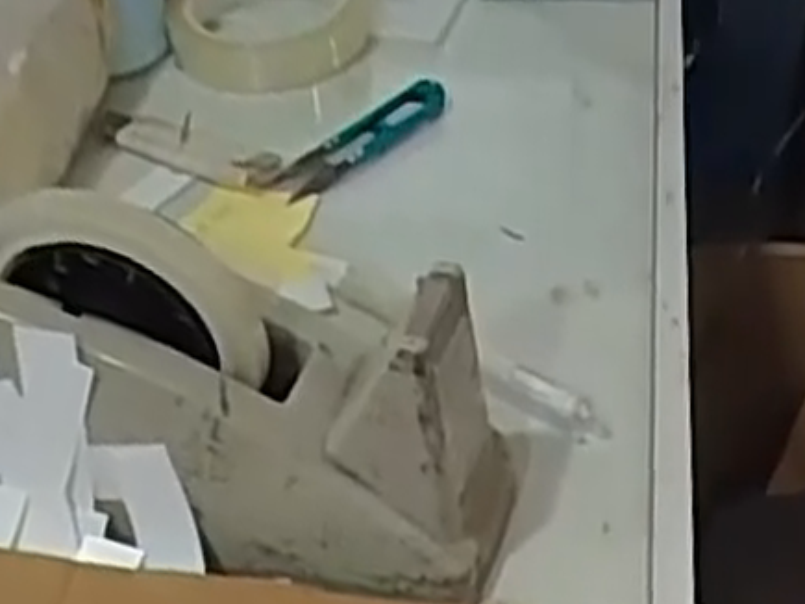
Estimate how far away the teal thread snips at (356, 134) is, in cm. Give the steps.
Opposite edges: (270, 188), (439, 80)
Real size ≈ 9.4 cm
Apparent size = √((439 - 270)² + (188 - 80)²) = 201 px
Focal length ≈ 1450 px
Depth = focal length × real size / apparent size = 1450 × 9.4 / 201 = 67.8 cm
